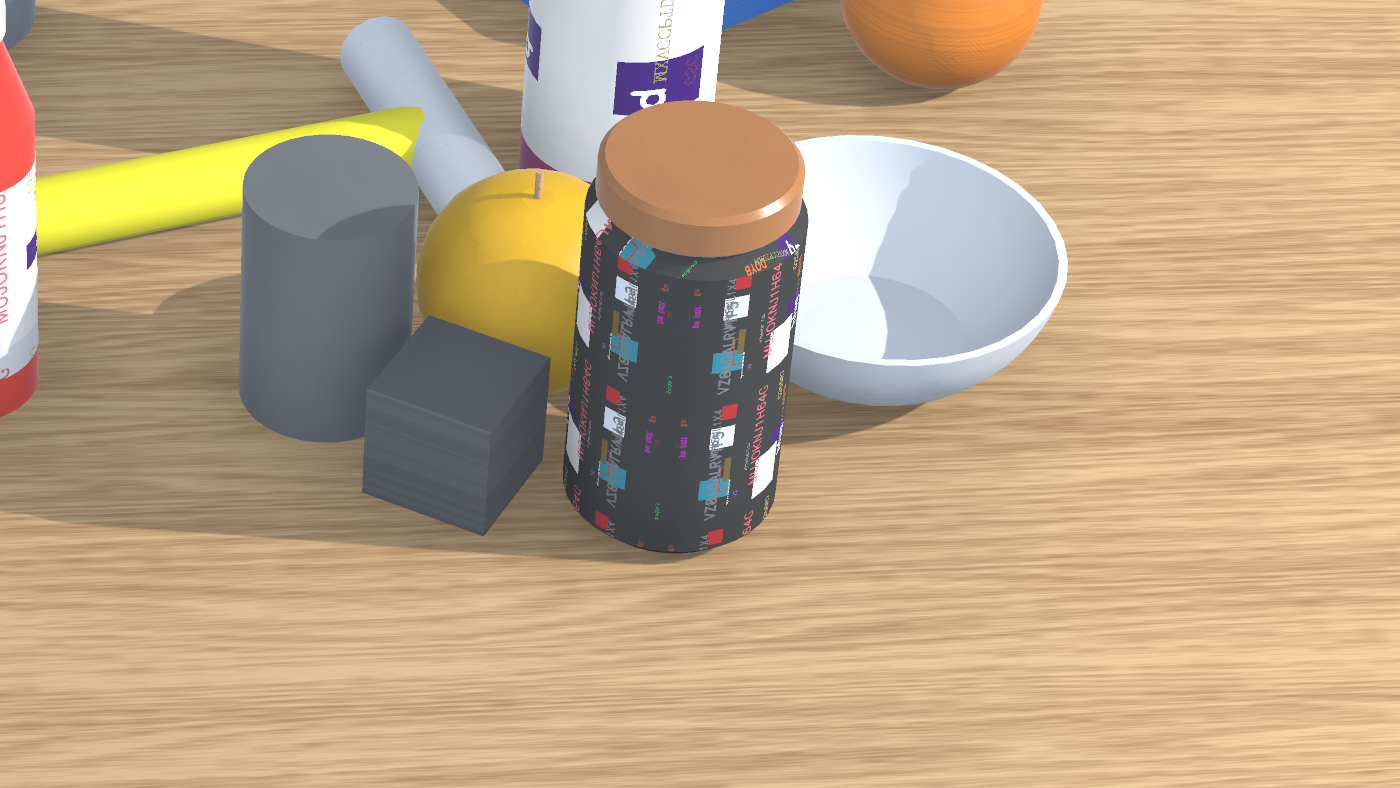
1. How far away from the viewer does pixel (646, 119) sit?
It's 1.34 m away.
2. Could you estimate how far the block at (455, 425) is from the camera?
About 1.37 m.
3. distance pixel (855, 218) and the block at (455, 425)
About 0.20 m apart.
